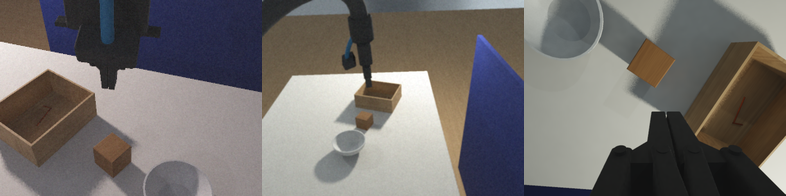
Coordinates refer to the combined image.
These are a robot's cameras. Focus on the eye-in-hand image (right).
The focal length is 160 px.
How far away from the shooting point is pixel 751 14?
23.3 cm

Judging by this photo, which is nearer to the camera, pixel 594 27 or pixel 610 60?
pixel 594 27

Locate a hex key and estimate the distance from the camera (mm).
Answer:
(738, 112), 278 mm

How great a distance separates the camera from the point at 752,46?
0.628 ft

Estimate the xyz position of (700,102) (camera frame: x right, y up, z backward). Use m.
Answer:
(0.072, -0.008, -0.248)

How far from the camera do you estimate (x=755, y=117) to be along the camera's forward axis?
0.938 feet

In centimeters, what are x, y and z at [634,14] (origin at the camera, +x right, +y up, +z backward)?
(-2.9, 12.0, -22.4)

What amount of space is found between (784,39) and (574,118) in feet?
1.215

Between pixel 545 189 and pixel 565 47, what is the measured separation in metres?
0.572

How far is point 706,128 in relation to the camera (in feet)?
0.941

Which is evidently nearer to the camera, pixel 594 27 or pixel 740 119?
pixel 594 27

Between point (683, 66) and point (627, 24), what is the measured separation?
0.348ft

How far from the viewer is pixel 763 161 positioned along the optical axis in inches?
9.66

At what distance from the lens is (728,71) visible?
21.5 centimetres

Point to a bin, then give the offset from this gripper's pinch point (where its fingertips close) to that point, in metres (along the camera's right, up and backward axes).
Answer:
(755,107), offset (0.174, 0.001, -0.177)

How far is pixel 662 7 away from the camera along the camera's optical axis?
223 millimetres

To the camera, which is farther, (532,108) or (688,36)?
(532,108)

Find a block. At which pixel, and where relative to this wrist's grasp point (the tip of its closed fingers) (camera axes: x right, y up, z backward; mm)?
(650, 63), offset (-12, 64, -99)

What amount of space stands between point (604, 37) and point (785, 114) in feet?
1.001

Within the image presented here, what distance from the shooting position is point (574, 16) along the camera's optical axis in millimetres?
216
